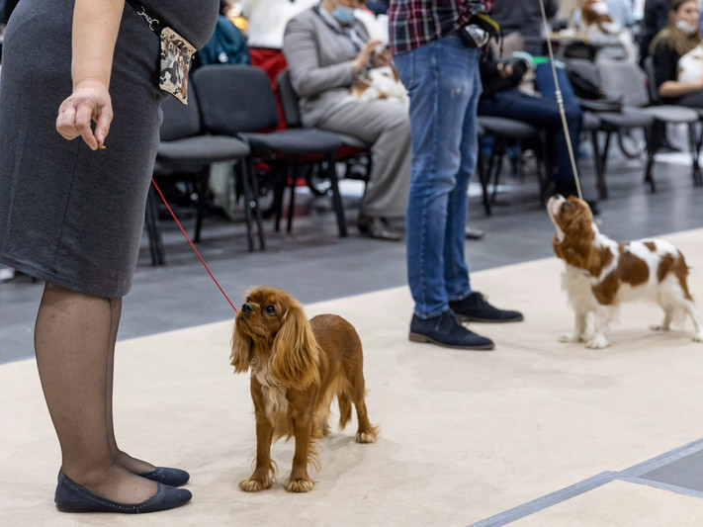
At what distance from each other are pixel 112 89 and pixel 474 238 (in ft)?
12.8

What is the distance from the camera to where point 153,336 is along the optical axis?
3.41m

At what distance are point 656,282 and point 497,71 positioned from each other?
10.6ft

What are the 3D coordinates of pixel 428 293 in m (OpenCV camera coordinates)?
(0.26, 0.10, 3.24)

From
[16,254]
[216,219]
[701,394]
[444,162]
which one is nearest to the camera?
[16,254]

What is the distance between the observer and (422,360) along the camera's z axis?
3091 millimetres

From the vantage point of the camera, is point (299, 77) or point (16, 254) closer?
point (16, 254)

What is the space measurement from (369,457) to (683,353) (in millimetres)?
1391

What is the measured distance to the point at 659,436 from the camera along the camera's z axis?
2.37 meters

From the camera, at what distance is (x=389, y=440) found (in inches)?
94.0

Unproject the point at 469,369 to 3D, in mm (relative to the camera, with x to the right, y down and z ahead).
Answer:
(365, 328, 2990)

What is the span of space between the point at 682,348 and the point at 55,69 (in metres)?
2.32

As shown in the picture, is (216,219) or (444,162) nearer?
(444,162)

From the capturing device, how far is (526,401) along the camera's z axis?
8.76ft

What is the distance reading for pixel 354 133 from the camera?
5.77 m

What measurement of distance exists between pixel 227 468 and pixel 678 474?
3.30 feet

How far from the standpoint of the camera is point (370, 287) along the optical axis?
4245 millimetres

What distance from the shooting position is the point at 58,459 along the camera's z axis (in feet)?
7.42

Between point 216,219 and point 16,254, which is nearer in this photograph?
point 16,254

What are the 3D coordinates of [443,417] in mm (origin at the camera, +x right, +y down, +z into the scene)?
(243, 407, 2544)

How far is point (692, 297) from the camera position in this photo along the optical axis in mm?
3365

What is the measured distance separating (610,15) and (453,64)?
6823 mm

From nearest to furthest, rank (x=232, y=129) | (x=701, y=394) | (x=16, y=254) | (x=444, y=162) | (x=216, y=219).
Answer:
1. (x=16, y=254)
2. (x=701, y=394)
3. (x=444, y=162)
4. (x=232, y=129)
5. (x=216, y=219)
